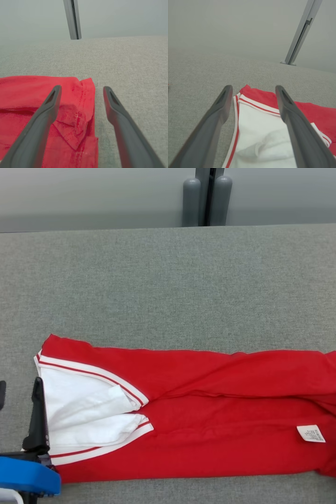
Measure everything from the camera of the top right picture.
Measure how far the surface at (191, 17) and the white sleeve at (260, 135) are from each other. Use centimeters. Approx. 65.9cm.
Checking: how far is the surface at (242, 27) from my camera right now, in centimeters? Approx. 59.0cm.
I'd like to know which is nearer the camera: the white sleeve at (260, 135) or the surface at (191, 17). The white sleeve at (260, 135).
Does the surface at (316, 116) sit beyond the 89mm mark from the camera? Yes.
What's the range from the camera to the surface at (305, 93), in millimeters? Approx. 275mm.
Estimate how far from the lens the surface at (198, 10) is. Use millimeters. Approx. 552mm.
